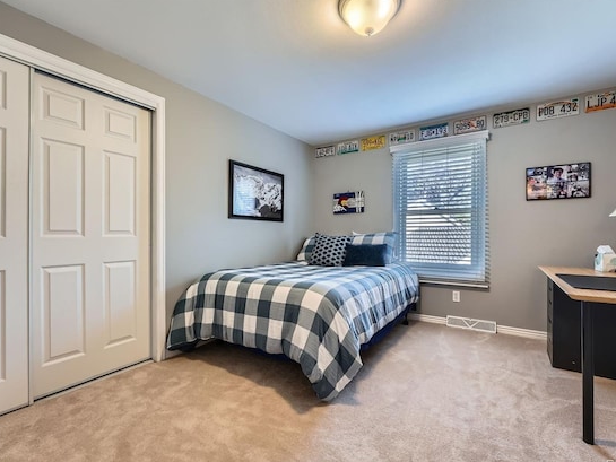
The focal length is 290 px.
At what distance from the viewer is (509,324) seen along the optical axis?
2.88 m

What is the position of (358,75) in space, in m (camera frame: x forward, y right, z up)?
(2.37, 0.42, 1.26)

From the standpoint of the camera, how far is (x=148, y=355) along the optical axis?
2417 mm

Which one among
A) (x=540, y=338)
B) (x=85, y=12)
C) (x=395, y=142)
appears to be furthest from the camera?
(x=395, y=142)

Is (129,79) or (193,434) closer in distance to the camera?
(193,434)

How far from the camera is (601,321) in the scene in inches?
78.6

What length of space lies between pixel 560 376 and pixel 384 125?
283 centimetres

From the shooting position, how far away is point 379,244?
10.3 ft

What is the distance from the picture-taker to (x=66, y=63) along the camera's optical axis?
194 centimetres

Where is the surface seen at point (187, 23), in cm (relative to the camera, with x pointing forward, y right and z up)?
(185, -74, 128)

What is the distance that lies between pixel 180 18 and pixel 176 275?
184 cm

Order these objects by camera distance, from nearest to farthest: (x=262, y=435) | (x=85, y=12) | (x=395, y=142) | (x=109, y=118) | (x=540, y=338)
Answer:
(x=262, y=435) < (x=85, y=12) < (x=109, y=118) < (x=540, y=338) < (x=395, y=142)

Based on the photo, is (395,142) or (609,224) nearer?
(609,224)

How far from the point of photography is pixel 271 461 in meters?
1.28

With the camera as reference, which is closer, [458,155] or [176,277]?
[176,277]

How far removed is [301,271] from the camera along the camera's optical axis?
2.70 meters

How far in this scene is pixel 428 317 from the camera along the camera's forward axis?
3.31 m

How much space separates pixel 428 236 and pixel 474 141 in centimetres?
112

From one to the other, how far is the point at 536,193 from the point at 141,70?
364 centimetres

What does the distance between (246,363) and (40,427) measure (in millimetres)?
1202

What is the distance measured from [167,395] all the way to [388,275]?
6.33 ft

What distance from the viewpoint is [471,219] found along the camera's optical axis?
311 cm

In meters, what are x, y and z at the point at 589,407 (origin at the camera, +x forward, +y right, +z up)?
(1.33, 1.33, -0.83)
